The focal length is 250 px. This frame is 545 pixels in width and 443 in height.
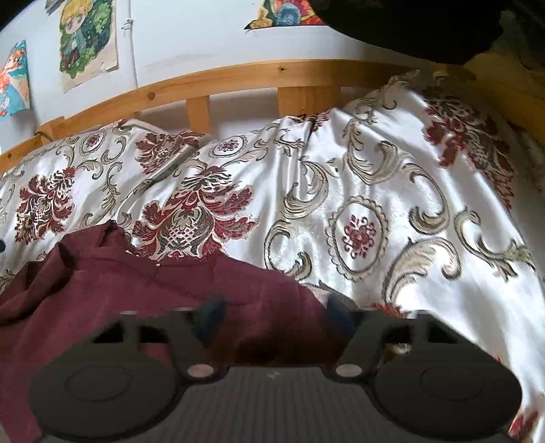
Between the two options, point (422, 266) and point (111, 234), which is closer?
point (422, 266)

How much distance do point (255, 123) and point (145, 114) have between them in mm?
263

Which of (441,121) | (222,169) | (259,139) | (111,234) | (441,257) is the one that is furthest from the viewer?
(259,139)

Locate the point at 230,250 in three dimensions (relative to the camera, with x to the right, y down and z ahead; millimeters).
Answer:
(-45, 14, 247)

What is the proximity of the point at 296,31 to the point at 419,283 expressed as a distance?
20.22 inches

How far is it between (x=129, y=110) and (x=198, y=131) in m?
0.189

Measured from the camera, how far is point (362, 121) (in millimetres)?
289

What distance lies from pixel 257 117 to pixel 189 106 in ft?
0.473

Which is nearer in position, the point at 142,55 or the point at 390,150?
the point at 390,150

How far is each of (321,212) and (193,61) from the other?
0.476 m

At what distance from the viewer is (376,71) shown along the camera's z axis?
14.40 inches

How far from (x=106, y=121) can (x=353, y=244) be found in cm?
62.1

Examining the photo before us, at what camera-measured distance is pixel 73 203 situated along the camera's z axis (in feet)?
1.172

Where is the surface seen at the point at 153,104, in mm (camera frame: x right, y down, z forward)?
(-266, -287, 450)

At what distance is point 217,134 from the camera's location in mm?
497

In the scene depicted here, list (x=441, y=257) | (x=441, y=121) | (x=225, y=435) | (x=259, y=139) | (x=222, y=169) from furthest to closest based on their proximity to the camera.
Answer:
(x=259, y=139)
(x=222, y=169)
(x=441, y=121)
(x=441, y=257)
(x=225, y=435)

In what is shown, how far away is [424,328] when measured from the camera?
0.233ft

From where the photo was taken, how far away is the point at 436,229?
17.5 cm

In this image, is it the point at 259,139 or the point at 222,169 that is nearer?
the point at 222,169

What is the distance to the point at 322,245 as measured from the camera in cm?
23.0

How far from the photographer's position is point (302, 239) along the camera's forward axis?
23.9 centimetres

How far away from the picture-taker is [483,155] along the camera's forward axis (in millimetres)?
195

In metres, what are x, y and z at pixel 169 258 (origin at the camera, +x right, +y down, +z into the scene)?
(-0.112, 0.023, 0.251)
